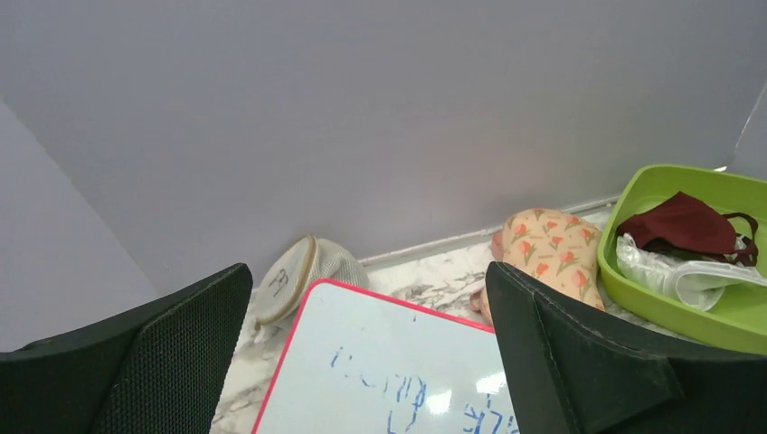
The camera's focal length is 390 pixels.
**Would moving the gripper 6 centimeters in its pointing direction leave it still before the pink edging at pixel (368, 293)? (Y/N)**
Y

